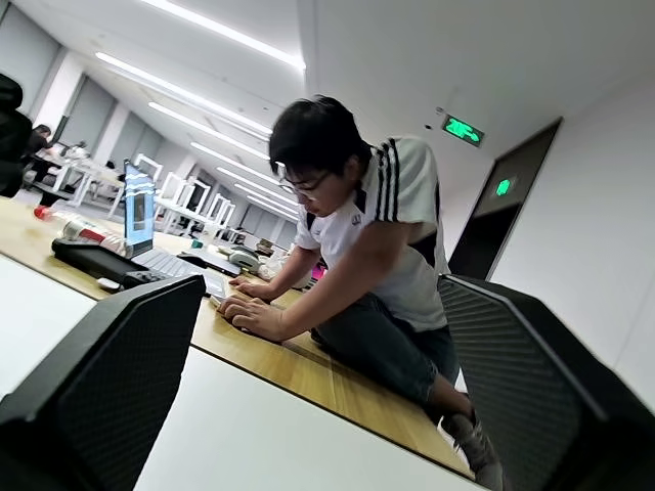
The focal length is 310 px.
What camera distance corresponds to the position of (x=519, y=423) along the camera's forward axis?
0.215 ft

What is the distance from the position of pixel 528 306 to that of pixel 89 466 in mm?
93

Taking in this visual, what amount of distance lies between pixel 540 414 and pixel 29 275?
0.608 meters

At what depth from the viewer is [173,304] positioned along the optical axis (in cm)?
8.4

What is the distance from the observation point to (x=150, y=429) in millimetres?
76

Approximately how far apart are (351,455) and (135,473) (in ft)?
1.172

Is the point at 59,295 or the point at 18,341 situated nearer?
the point at 18,341

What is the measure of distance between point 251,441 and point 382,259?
1.554ft

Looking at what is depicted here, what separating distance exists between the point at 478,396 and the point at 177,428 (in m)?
0.289

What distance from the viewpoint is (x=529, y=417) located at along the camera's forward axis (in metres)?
0.062

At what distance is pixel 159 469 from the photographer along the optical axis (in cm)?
22.9

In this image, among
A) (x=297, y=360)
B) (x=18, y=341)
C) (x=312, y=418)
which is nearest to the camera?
(x=18, y=341)

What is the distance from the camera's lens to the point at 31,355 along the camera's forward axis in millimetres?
284

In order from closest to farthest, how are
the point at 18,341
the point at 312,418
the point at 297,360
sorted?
the point at 18,341
the point at 312,418
the point at 297,360

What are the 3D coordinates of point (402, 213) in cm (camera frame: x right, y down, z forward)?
(17.4, -11.6, 70.0)

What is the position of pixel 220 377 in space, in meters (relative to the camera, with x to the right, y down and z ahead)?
(-0.138, 0.149, 0.408)

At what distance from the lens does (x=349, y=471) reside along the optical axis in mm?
338

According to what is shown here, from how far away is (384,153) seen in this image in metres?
0.758

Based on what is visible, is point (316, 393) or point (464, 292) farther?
point (316, 393)

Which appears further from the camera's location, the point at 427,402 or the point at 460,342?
the point at 427,402

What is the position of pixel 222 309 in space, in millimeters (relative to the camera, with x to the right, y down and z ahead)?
(-226, 99, 683)

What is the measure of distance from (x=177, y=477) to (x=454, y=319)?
9.70 inches

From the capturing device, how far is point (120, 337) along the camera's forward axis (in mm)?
64
